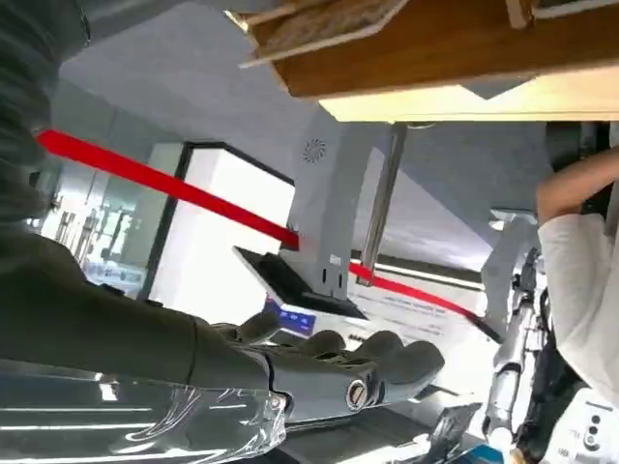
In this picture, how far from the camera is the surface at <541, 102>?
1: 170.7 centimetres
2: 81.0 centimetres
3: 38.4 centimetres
3

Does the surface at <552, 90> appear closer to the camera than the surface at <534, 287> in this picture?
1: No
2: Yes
2

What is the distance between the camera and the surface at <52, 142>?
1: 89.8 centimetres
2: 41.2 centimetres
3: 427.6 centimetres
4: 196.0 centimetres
1

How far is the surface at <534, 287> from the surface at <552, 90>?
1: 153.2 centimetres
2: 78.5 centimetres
1

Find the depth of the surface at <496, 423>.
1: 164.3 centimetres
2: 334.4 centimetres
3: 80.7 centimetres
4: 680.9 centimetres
1

